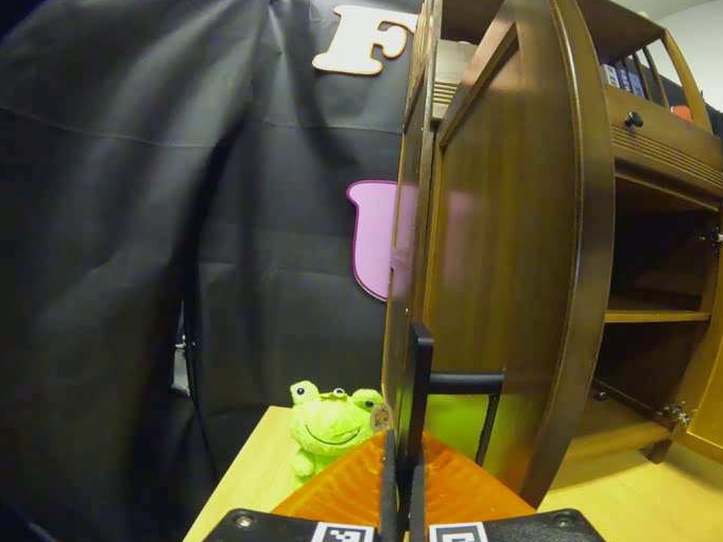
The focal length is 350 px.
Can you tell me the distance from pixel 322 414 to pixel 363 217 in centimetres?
46.9

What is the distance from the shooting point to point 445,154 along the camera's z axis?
1.125 ft

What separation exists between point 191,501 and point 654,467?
1.009 meters

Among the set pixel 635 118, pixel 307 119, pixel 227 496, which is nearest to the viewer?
pixel 635 118

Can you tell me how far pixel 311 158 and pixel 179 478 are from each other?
0.858 meters

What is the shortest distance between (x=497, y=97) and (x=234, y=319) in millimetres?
640

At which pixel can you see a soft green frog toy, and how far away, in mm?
(330, 420), 430 mm

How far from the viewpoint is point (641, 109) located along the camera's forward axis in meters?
0.308

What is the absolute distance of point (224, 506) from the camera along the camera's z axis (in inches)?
14.31

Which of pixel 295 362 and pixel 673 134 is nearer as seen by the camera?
pixel 673 134

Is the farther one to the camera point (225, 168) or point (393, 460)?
point (225, 168)

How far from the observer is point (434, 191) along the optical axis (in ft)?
1.148

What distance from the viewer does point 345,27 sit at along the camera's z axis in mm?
692

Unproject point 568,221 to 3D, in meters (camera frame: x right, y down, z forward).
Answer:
(0.083, -0.024, 0.118)

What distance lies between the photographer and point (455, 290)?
274mm

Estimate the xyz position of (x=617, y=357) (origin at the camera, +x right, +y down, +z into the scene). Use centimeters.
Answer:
(61.6, 24.2, 62.8)

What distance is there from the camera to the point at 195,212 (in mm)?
522

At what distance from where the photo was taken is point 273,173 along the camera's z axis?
703 millimetres
